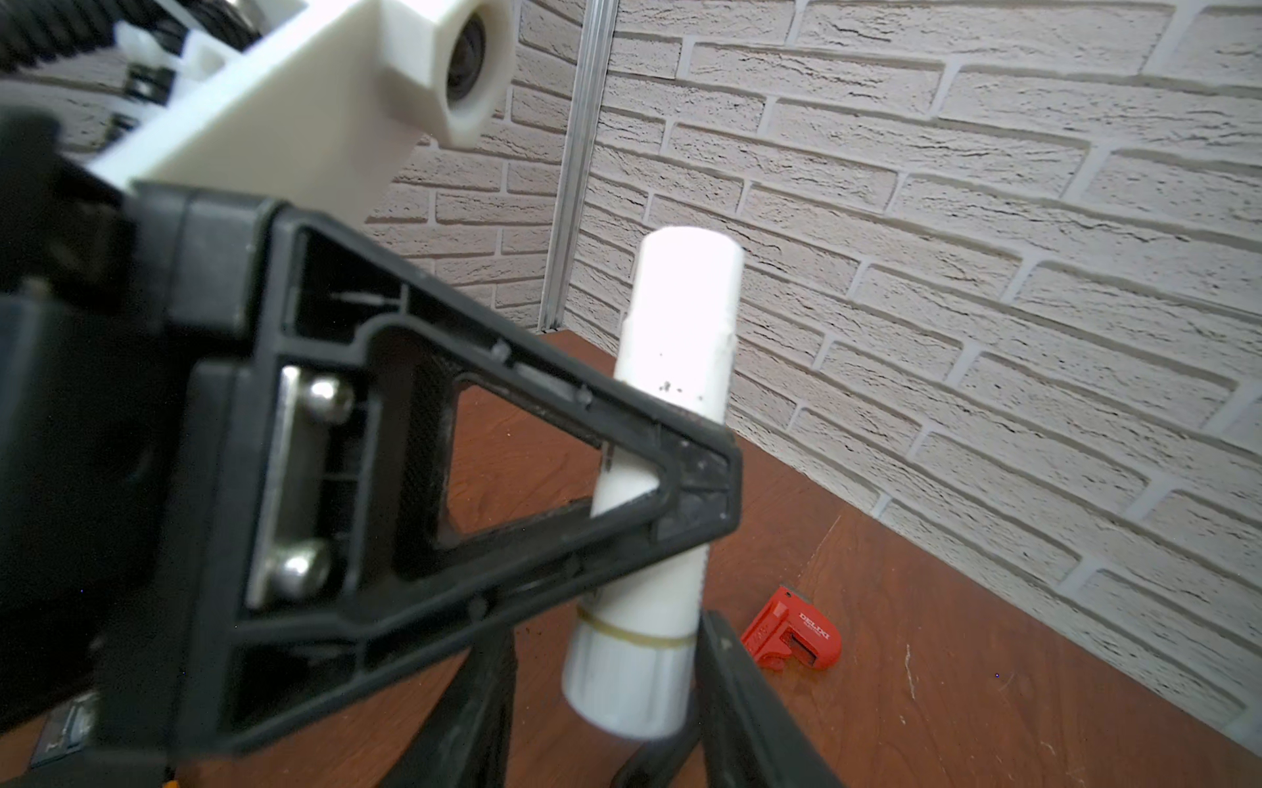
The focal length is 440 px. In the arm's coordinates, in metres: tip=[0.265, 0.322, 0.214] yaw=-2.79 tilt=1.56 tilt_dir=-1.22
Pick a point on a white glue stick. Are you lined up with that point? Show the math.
White glue stick: at (633, 644)
Going straight down, the gripper lands at: (599, 637)
Error right in the image ≈ 0.004 m
Error up in the image ≈ -0.010 m
Image right, in the arm's axes = (cos(yaw), sin(yaw)) = (cos(-2.79), sin(-2.79)) = (-0.939, -0.344)
Image up, in the arm's axes = (-sin(yaw), cos(yaw)) = (0.344, -0.939)
Move = error right × image right + error up × image up = 0.004 × (-0.939, -0.344) + (-0.010) × (0.344, -0.939) = (-0.007, 0.008) m
Goal = tip + move = (0.265, 0.322) + (-0.007, 0.008) = (0.258, 0.330) m
Distance to move = √((-0.007)² + 0.008²) = 0.011 m
Lined up (within 0.02 m)? 0.011 < 0.02, so yes
